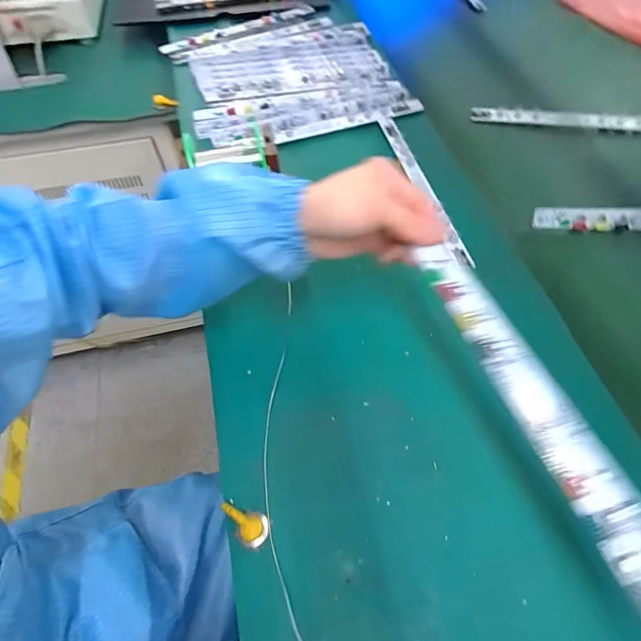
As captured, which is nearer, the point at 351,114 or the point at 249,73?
the point at 351,114

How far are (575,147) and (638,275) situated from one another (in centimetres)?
26.4

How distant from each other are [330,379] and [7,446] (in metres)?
1.117

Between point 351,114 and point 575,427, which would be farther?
point 351,114

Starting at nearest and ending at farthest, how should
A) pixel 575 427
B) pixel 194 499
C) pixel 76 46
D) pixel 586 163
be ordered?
pixel 575 427 → pixel 194 499 → pixel 586 163 → pixel 76 46

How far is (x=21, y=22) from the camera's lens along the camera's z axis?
0.805 meters

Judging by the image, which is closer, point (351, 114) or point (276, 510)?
point (276, 510)

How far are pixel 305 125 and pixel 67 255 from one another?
0.389 meters

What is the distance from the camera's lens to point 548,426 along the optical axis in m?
0.230

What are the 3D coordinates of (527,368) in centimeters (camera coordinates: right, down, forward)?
(13.4, 3.2, 24.7)

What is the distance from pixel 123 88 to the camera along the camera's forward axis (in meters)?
0.739

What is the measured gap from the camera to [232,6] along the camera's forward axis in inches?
32.05

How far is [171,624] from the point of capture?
375 millimetres

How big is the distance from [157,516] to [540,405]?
433mm

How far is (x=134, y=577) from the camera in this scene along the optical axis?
1.298 feet

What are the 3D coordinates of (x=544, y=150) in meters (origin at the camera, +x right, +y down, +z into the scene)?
(0.317, -0.235, 0.564)

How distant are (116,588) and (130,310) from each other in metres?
0.268

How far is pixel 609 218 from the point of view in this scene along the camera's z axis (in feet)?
1.482

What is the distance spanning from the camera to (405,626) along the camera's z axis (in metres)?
0.251

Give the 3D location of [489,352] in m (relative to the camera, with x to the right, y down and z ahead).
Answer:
(0.112, 0.022, 0.256)

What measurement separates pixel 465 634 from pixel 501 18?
1.022 metres

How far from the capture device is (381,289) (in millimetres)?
393

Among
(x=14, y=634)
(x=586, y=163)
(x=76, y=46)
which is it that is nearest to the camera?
(x=14, y=634)
